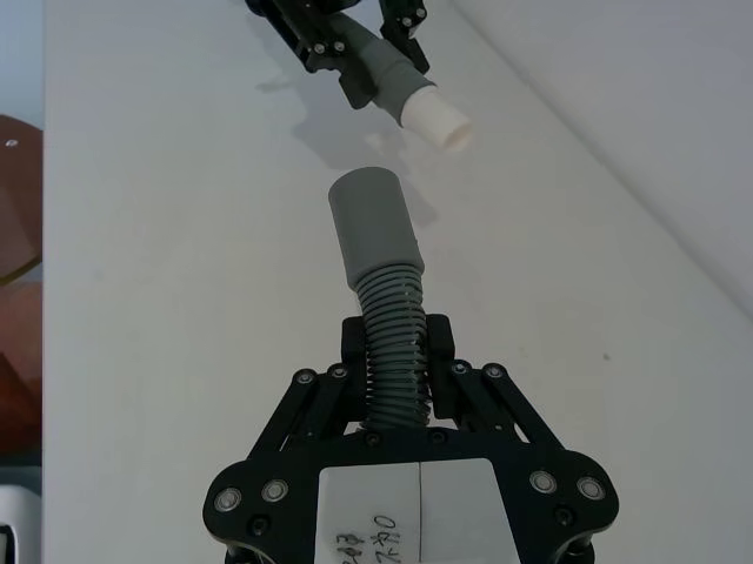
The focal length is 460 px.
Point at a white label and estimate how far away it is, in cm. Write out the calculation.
Position in the image: (414, 515)
Opposite edges: (318, 511), (504, 511)
Span in the image = 504 - 318 = 186 px
Real span ~ 4.1 cm
Distance from the camera = focal length * real span / span in the image = 460 * 4.1 / 186 = 10.1 cm
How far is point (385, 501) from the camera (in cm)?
10.3
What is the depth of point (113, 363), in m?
0.24
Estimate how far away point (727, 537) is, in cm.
23.2
